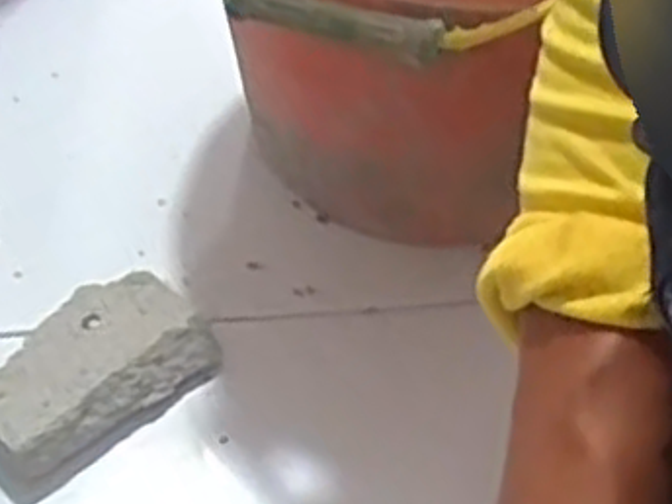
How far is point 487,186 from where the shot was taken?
563mm

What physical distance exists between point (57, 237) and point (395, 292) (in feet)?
0.545

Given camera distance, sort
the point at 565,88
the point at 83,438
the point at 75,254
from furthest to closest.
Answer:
the point at 75,254, the point at 83,438, the point at 565,88

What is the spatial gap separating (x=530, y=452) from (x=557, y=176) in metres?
0.082

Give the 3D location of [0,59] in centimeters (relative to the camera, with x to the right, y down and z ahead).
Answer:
(-18.1, -10.4, 68.0)

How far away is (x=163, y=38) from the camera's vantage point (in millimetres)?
719

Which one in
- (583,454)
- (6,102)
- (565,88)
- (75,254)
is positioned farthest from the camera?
(6,102)

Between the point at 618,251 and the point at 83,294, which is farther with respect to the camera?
the point at 83,294

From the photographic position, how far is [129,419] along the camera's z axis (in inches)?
20.79

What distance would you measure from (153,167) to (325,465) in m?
0.203

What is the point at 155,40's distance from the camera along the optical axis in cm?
71.9

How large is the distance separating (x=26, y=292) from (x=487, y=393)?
21.8 centimetres

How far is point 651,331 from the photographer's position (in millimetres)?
333

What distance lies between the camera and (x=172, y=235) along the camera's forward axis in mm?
619

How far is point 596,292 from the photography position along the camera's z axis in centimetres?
33.8

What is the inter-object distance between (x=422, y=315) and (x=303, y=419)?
3.05 inches

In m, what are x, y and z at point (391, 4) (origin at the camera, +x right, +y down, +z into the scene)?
(0.019, -0.085, 0.427)

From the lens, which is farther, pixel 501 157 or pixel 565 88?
pixel 501 157

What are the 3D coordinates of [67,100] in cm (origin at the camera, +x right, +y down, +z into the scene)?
(-14.5, -8.2, 68.0)

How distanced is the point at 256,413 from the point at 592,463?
0.791ft

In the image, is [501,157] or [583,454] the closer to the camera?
[583,454]

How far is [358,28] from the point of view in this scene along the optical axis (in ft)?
1.384

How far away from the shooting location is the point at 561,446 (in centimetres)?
33.1
